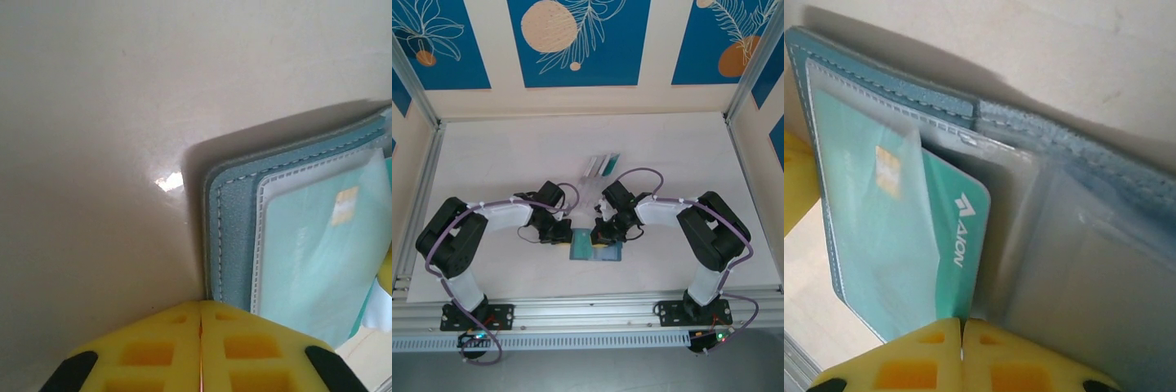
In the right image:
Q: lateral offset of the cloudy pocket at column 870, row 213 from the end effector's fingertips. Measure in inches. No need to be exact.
left: 1 in
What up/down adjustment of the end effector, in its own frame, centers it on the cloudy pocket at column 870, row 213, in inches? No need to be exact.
up: 1 in
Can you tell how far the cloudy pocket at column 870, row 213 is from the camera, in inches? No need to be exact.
4 in
